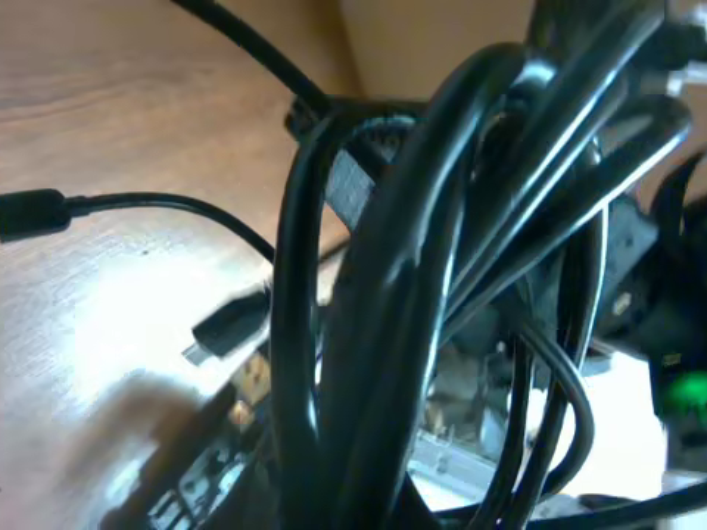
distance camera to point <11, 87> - 34.5 cm
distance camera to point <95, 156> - 40.0 cm
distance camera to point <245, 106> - 57.2 cm
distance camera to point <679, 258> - 19.3 cm
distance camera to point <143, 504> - 41.5 cm
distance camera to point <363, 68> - 83.3 cm
